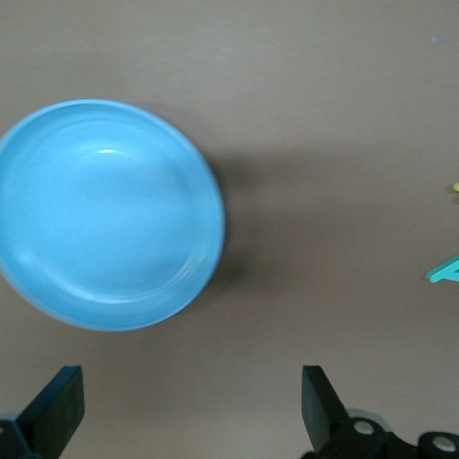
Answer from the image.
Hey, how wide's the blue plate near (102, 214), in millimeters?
199 mm
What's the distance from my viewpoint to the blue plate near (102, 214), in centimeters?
31.8 cm
